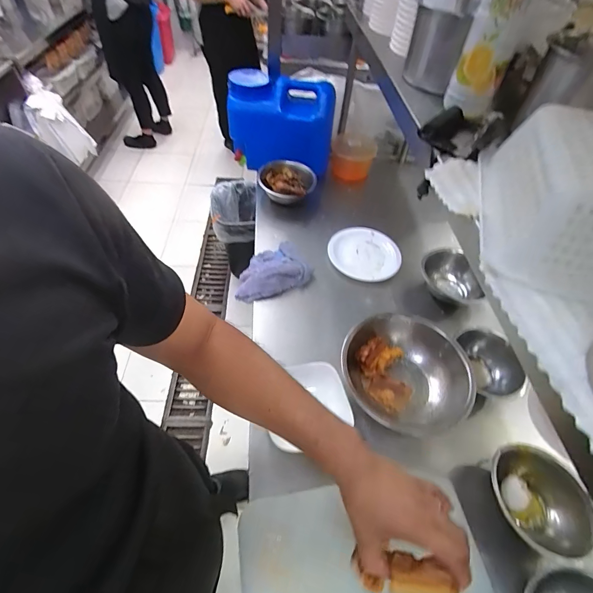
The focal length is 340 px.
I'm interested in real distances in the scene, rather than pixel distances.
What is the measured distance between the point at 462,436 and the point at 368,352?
25.3 centimetres

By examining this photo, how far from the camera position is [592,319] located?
263 millimetres

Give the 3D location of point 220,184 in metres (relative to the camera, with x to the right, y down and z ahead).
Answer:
(-0.382, -0.559, 1.683)

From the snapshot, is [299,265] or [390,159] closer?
[299,265]

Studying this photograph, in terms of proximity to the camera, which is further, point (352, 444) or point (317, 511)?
point (317, 511)

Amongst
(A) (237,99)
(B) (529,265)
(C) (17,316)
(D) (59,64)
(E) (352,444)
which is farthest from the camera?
(D) (59,64)

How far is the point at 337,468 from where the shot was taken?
38.0cm

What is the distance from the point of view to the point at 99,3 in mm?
1878

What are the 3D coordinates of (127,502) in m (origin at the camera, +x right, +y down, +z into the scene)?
(-0.131, 0.160, 0.260)

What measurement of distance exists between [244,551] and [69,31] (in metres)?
2.838

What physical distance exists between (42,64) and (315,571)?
2.456 metres

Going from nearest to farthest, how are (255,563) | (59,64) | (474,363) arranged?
(255,563) → (474,363) → (59,64)

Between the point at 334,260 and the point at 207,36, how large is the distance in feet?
5.958

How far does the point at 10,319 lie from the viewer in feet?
0.617

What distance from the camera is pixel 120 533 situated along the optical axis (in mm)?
258

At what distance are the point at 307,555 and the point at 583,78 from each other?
688mm

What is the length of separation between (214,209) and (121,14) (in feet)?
4.258

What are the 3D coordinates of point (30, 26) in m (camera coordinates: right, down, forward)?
(-1.550, -1.571, 1.958)

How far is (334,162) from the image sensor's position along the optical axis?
107.8 centimetres

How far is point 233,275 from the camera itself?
1.959m

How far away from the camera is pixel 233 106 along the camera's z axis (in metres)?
0.956

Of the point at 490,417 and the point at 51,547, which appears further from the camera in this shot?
the point at 490,417

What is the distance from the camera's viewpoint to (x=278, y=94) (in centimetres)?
95.3
